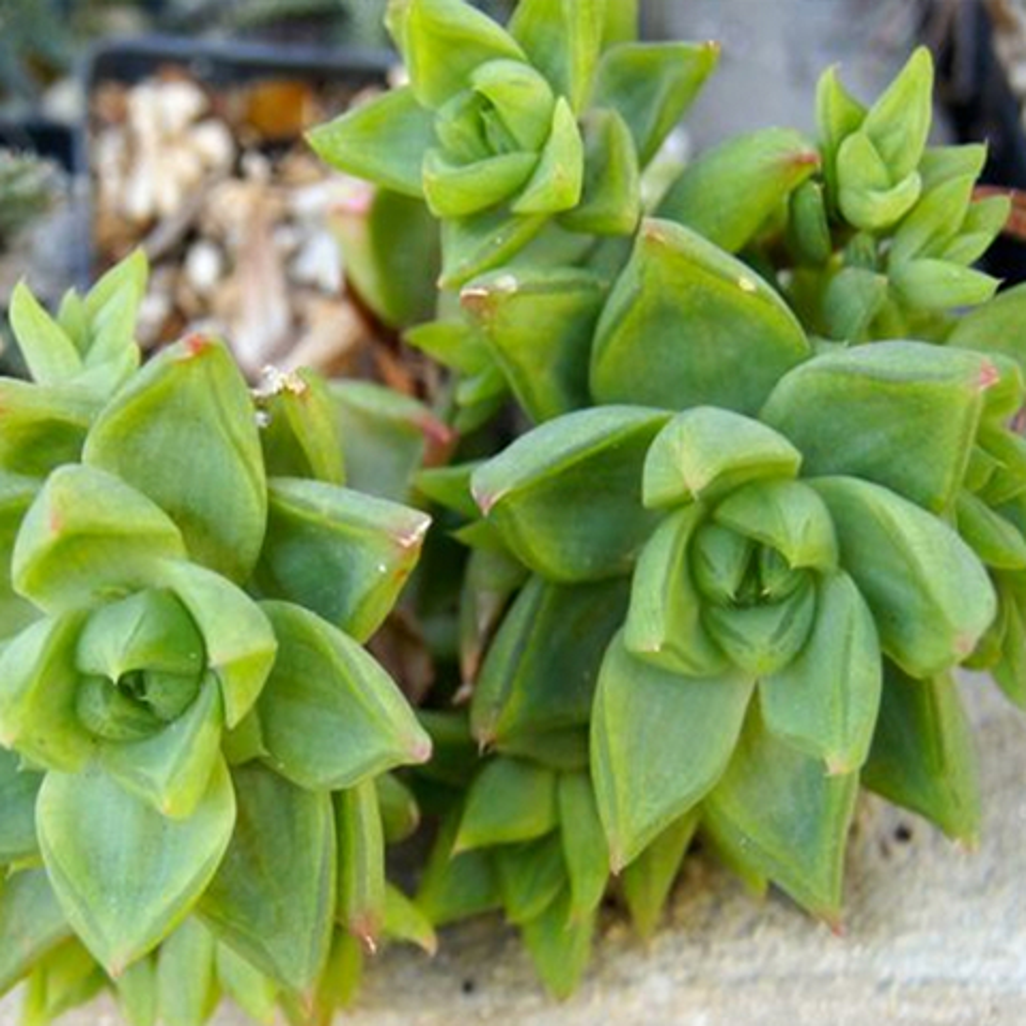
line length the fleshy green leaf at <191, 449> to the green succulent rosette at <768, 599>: 67mm
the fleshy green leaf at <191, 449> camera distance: 298mm
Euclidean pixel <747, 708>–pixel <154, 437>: 76mm
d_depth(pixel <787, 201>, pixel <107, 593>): 51mm
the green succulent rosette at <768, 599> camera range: 308mm
